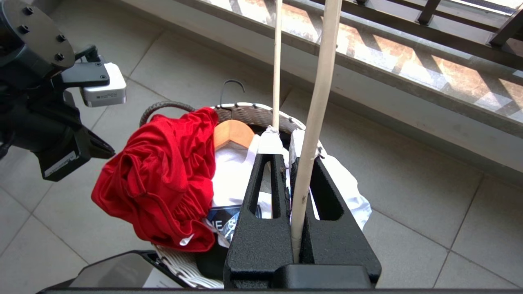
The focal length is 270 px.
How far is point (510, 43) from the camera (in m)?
0.457
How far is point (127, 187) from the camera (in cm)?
38.8
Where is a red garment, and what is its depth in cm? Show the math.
Pixel: (153, 187)
Edges: (99, 176), (211, 180)
Apparent span = sqrt((211 - 99)^2 + (180 - 176)^2) = 112 px
Actual span ≈ 18.0 cm
Depth = focal length * actual span / apparent span = 270 * 18.0 / 112 = 43.4 cm
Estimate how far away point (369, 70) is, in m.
0.563
